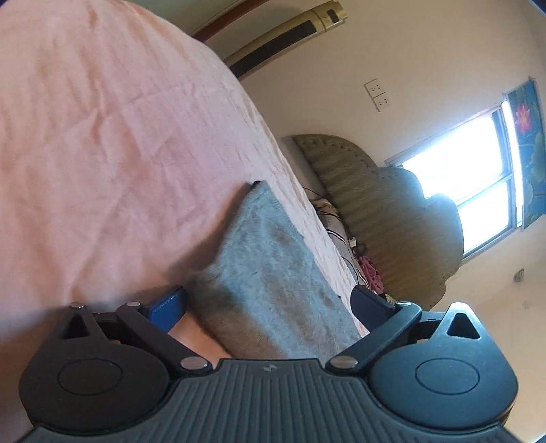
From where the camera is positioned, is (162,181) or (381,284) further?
(381,284)

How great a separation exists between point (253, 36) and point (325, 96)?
19.25 inches

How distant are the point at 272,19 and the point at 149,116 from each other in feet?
4.038

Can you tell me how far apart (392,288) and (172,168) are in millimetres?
1886

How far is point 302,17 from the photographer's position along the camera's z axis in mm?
796

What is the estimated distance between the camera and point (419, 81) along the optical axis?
106.6 cm

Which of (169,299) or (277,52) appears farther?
(277,52)

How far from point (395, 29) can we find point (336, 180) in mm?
959

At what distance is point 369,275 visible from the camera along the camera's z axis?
1459mm

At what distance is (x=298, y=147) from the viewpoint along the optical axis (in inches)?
51.44

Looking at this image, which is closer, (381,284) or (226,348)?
(226,348)

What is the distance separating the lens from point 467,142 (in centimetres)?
121.3

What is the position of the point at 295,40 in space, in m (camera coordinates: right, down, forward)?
(0.105, -0.792, 0.856)

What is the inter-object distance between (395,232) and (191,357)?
1645 mm

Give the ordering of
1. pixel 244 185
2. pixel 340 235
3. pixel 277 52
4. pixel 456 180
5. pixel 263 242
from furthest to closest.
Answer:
1. pixel 456 180
2. pixel 340 235
3. pixel 277 52
4. pixel 244 185
5. pixel 263 242

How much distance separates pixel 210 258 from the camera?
0.643 ft

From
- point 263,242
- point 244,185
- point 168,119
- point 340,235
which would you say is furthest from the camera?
point 340,235

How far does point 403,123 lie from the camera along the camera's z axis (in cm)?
120.7

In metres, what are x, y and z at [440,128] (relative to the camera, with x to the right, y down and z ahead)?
(1.011, -0.598, 1.191)

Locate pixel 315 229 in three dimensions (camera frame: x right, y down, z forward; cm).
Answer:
(10.7, 0.3, 59.6)

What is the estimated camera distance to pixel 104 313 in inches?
3.27

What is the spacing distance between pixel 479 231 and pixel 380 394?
2.165 meters

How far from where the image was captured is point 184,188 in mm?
203
